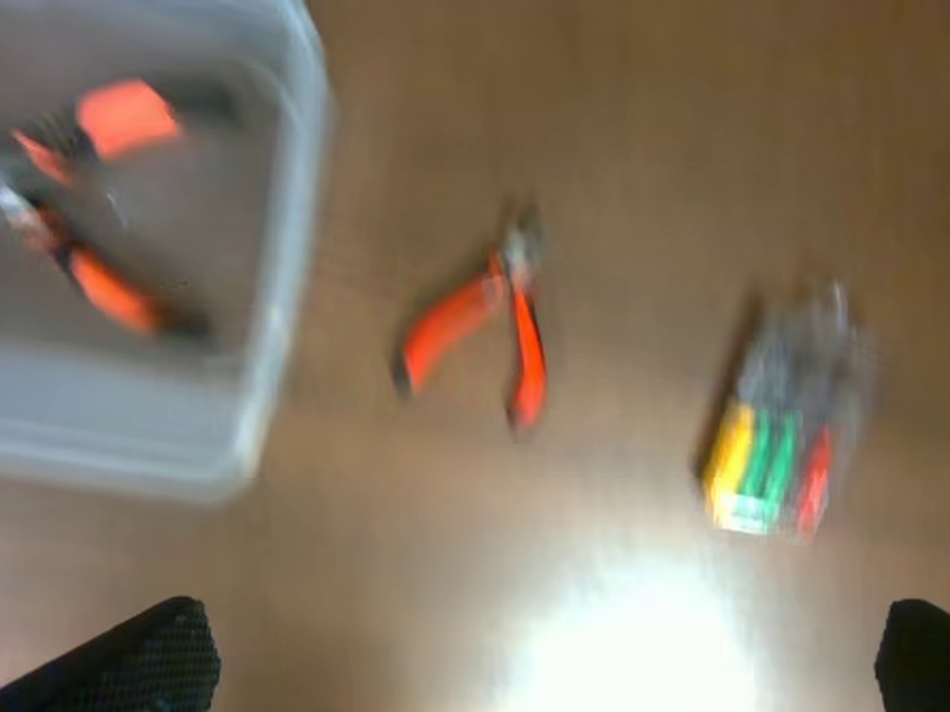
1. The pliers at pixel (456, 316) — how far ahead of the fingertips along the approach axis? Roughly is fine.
27 cm
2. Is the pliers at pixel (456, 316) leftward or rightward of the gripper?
left
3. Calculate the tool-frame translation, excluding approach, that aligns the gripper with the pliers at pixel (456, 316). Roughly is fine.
5 cm left, 5 cm down
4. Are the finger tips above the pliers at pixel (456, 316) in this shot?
no
